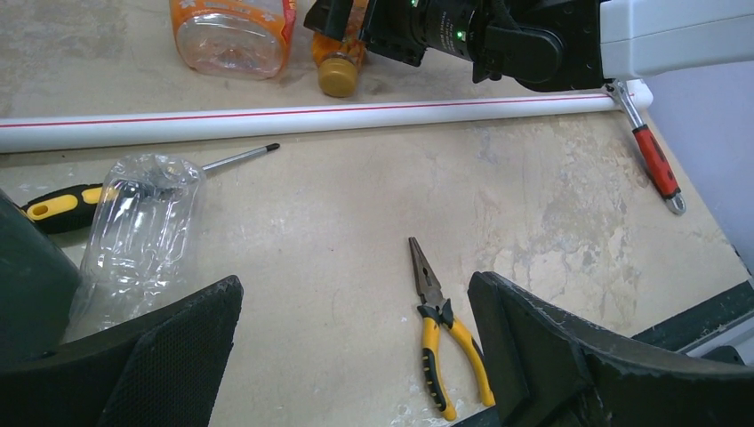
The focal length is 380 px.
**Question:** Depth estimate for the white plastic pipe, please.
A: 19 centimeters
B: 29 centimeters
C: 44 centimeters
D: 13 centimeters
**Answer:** B

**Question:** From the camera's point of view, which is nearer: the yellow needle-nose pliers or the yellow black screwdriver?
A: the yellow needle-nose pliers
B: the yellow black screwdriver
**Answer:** B

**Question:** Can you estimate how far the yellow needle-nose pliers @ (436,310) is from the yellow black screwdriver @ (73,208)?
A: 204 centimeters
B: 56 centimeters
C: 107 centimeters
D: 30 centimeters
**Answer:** D

